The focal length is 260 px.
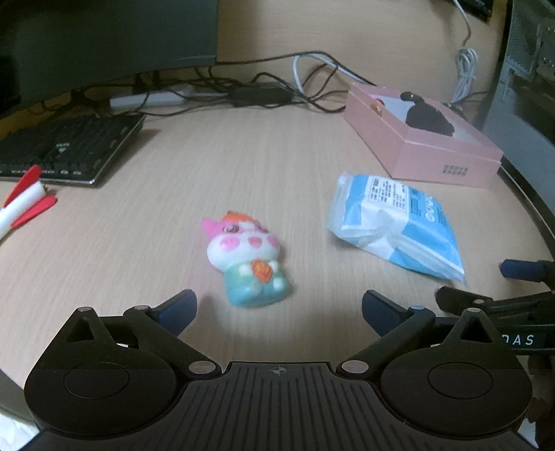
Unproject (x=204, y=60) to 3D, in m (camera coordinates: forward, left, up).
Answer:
(0.311, 0.106, 0.240)

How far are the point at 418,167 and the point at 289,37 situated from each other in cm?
33.8

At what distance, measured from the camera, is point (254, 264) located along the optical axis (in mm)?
149

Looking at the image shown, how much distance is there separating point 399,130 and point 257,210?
7.21 inches

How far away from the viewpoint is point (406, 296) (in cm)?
17.0

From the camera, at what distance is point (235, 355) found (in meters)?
0.14

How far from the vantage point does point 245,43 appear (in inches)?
15.77

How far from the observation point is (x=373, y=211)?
0.17 meters

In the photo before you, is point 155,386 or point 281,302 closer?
point 155,386

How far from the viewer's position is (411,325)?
0.255 feet

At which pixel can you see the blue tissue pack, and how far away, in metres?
(399, 222), 0.164 metres

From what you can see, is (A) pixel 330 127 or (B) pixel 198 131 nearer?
(B) pixel 198 131

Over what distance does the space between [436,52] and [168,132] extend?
0.53m

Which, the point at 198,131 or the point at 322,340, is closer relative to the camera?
the point at 322,340

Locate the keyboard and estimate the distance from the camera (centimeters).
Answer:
(66, 149), 24.0 centimeters

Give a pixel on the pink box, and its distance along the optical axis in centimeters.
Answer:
[447, 163], 26.4 centimeters

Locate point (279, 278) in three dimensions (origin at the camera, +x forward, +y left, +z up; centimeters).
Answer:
(15.1, -0.1, -3.2)

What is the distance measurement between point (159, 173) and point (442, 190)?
340mm

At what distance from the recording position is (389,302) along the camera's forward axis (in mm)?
109

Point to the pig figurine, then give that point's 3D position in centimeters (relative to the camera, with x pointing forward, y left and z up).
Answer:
[247,258], at (15.1, 1.8, -2.0)

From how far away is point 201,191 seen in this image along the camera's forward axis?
0.791ft
